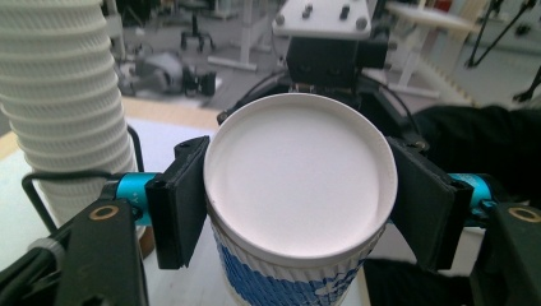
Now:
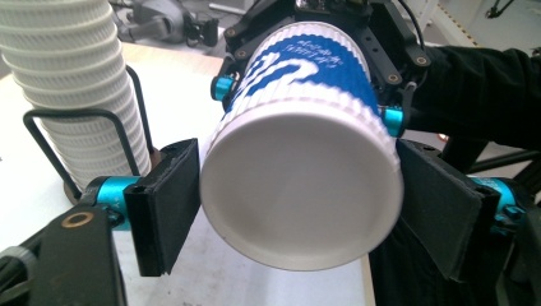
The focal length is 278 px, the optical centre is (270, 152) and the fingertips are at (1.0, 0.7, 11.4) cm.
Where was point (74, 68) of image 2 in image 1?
[77, 133]
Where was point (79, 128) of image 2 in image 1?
[77, 189]
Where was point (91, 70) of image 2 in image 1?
[93, 134]
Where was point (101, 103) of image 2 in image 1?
[101, 164]
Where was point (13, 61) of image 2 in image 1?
[19, 129]
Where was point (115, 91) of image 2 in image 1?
[115, 152]
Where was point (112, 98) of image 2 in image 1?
[112, 159]
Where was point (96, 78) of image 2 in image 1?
[97, 141]
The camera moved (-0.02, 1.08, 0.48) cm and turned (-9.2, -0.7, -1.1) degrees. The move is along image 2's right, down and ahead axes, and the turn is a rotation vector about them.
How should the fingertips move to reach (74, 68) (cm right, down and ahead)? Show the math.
Same point in image 1: (77, 133)
Lens distortion: small
With the camera's turn undone = (77, 133) rotated by (9.2, 0.7, 1.1) degrees = (78, 84)
Parallax in y = 84 - 68 = 16 px
Pixels from centre = 84 - 152 = -68 px
Depth = (focal length * move down - pixels from centre * move ahead) / parallax = (278 * 1.08 - (-68) * 0.48) / 16 = (300.24 - (-32.64)) / 16 = 332.88 / 16 = 20.8 cm
Right of the camera ~ -14.8 cm
Down from the camera ~ -6.4 cm
From the fingertips = (right, down, depth) - fingertips = (-14.8, -6.4, 20.8) - (1.0, 0.7, 11.4) = (-15.8, -7.1, 9.4) cm
Between the fingers? no
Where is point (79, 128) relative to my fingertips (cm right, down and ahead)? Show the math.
Same point in image 1: (77, 189)
Lens distortion: small, but the shift is too small to rely on once the turn is undone
Estimated depth ~ 22.8 cm
Right of the camera = (x - centre x) * depth / focal length = (79 - 270) * 22.8 / 278 = -15.7 cm
Down from the camera = (y - centre y) * depth / focal length = (128 - 152) * 22.8 / 278 = -2.0 cm
From the fingertips = (right, down, depth) - fingertips = (-15.7, -2.0, 22.8) - (1.0, 0.7, 11.4) = (-16.7, -2.7, 11.4) cm
Between the fingers? no
